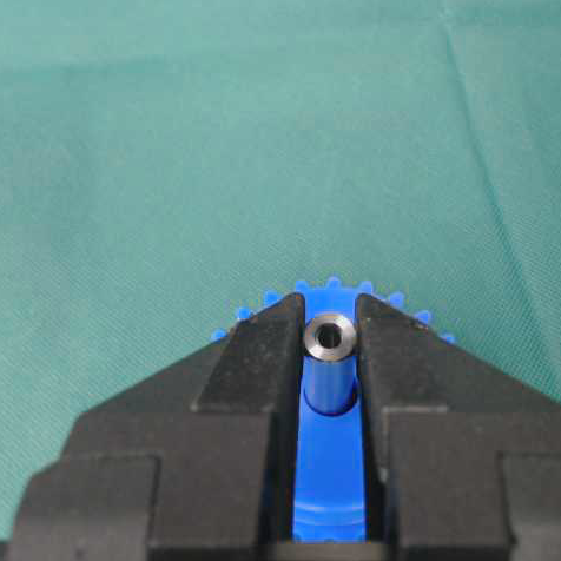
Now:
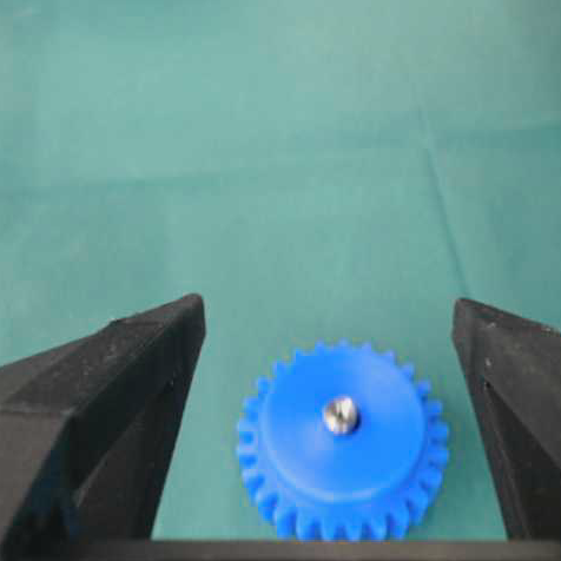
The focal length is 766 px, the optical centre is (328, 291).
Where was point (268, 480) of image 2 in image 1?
hidden
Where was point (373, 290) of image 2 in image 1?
[373, 209]
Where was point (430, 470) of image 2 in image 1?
hidden
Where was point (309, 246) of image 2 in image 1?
[289, 152]
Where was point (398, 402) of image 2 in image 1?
hidden
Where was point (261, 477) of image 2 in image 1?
hidden
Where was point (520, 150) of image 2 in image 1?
out of view
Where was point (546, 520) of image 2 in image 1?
on the gripper
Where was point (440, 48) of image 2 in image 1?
out of view
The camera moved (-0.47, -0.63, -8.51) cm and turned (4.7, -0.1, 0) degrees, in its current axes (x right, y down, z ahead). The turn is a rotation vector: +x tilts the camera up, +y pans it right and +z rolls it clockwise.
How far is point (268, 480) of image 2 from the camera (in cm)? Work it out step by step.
Same point in image 1: hidden, so can't triangulate
Depth by eye ≈ 27.6 cm
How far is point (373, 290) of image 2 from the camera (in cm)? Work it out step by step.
Same point in image 1: (373, 209)
Lens distortion: small
Without the rotation = (373, 209) rotated by (-4.7, 0.1, 0) degrees = (374, 272)
Shift in y = 272 - 290 = -18 px
Pixels from centre = 272 - 291 = -19 px
Depth = (focal length * move down - pixels from centre * move ahead) / shift = (766 * (-0.63) - (-19) * (-8.51)) / (-18) = (-482.58 - 161.69) / (-18) = -644.27 / (-18) = 35.8 cm
